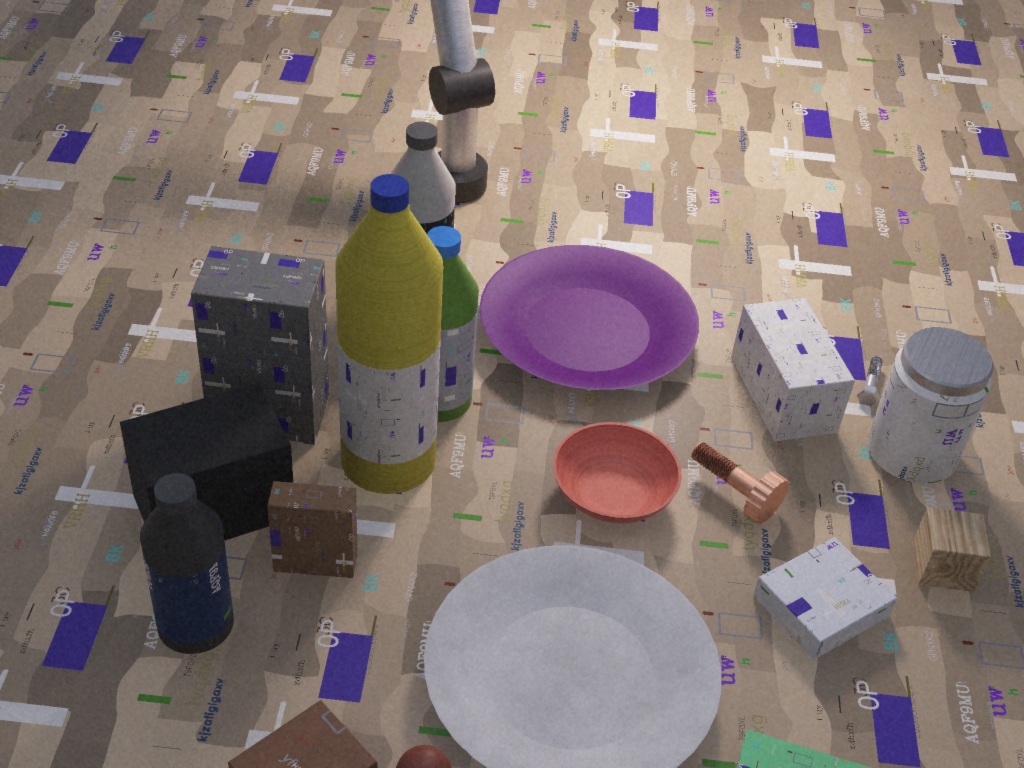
How long would the box at (791, 369) be if I held it up to a ruler (m)? Reply in plain English.
=> Probably 0.14 m.
Estimate the box at (791, 369)'s real width, not how big it looks in the image. (in m) Reply in plain English.
=> Around 0.10 m across.
How wide is the bottle at (388, 344), for grasping purposes (m)? Reply in plain English.
=> Approximately 0.09 m.
depth from camera for the bottle at (388, 344)
(in m) Reply in plain English.
=> 1.13 m, roughly.
